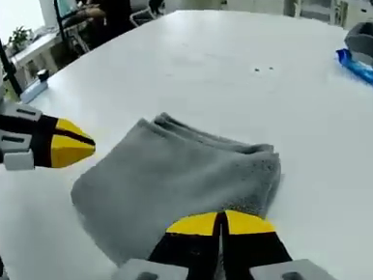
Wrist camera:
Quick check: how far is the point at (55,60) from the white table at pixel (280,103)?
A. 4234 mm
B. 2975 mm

B. 2975 mm

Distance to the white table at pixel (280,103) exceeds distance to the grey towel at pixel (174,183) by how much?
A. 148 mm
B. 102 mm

B. 102 mm

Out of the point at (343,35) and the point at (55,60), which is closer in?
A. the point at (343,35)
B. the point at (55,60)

A. the point at (343,35)

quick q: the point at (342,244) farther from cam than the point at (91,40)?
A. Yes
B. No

B. No

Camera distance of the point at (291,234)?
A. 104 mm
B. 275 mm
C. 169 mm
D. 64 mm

C. 169 mm

